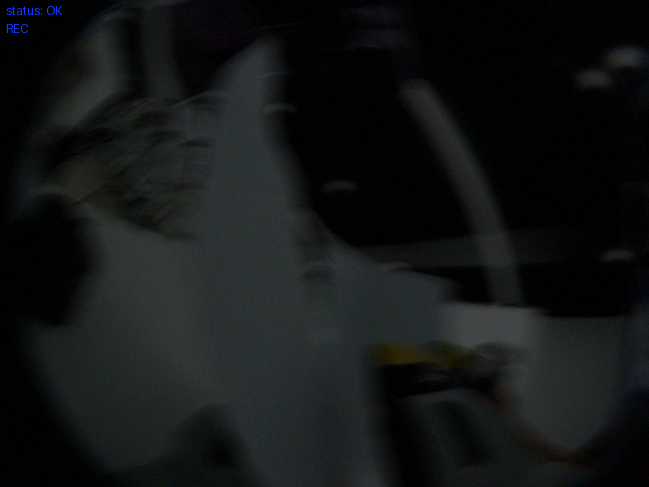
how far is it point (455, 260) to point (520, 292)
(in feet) approx. 4 ft
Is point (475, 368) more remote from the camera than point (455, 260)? no
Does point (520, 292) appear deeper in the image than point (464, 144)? yes
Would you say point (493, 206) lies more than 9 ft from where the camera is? no
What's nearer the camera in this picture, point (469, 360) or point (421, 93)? point (469, 360)
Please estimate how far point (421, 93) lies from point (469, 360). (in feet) approx. 6 ft
